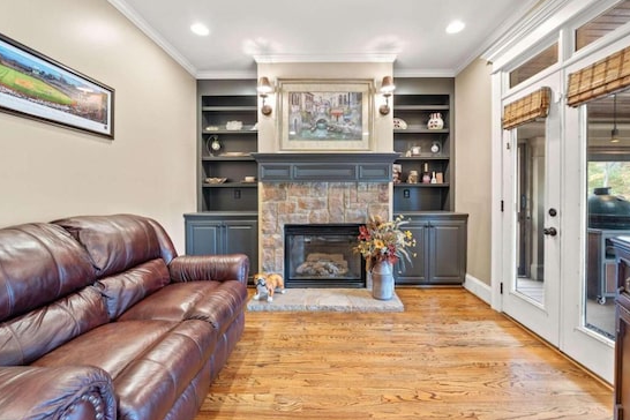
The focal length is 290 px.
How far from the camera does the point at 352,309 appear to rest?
3072 mm

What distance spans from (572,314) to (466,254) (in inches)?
63.7

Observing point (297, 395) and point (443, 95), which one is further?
point (443, 95)

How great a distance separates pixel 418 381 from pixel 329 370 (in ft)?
1.97

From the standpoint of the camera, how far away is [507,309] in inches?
111

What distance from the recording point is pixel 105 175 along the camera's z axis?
2502 millimetres

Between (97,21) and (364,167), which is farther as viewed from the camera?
(364,167)

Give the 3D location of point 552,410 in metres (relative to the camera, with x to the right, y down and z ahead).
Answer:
(1.37, 1.15, 1.62)

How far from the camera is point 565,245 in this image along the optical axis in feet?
6.88

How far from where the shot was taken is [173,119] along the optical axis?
3.48m

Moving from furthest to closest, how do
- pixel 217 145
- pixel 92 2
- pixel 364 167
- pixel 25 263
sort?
pixel 217 145 > pixel 364 167 > pixel 92 2 > pixel 25 263

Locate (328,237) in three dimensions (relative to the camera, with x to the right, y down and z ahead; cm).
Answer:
(18, 35, 374)

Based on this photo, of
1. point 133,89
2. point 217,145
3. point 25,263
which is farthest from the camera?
point 217,145

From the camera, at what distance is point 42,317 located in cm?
144

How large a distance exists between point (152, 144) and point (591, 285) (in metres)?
4.06

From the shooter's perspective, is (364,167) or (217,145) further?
(217,145)

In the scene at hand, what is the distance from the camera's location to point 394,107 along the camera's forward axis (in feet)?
12.7

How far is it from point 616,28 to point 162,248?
3618 mm

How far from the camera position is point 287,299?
3.31m

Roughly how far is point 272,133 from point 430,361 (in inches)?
114

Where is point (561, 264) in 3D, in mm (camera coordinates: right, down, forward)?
(1921, 424, 2146)

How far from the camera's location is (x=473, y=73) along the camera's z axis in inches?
133

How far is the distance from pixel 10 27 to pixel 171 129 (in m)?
1.71
